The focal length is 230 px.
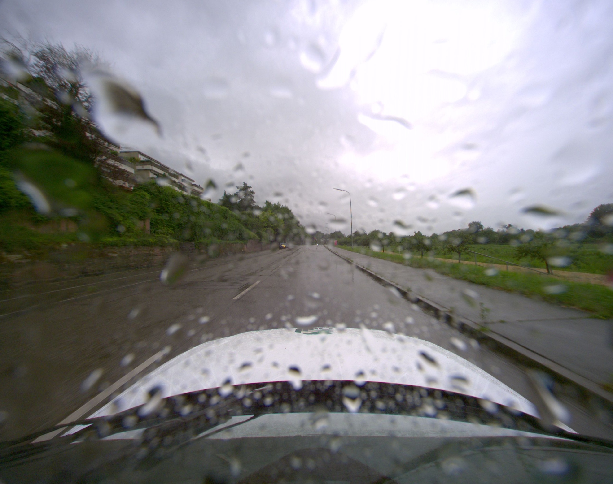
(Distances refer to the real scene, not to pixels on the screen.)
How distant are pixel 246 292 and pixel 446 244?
31.1 meters

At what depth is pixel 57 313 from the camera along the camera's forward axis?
5177mm

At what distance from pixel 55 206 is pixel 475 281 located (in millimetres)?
15593

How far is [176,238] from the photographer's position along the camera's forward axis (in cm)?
1939

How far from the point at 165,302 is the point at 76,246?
6854mm

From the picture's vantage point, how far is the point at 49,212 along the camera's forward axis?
913 cm

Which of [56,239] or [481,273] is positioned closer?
[481,273]

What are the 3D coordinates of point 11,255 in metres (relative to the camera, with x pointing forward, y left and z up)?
(7.26, 9.48, -0.48)

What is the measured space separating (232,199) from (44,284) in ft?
206

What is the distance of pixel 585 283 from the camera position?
4.79 metres

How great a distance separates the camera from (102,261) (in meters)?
10.4

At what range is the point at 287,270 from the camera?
1225 cm

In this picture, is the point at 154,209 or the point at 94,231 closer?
the point at 94,231

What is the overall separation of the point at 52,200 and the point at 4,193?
167 cm

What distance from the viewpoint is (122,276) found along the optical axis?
9.74m

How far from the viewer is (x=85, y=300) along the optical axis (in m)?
6.27

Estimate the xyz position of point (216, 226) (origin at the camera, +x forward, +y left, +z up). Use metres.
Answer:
(24.13, 9.87, 1.45)

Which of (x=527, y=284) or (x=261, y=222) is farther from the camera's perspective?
(x=261, y=222)

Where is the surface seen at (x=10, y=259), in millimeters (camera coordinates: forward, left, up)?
(7224, 9456, -591)

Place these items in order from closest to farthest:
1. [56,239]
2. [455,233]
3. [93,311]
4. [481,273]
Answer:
1. [93,311]
2. [481,273]
3. [56,239]
4. [455,233]

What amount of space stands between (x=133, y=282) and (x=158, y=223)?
34.3 ft

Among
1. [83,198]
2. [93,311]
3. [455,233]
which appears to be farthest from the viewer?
[455,233]

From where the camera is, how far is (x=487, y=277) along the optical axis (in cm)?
691
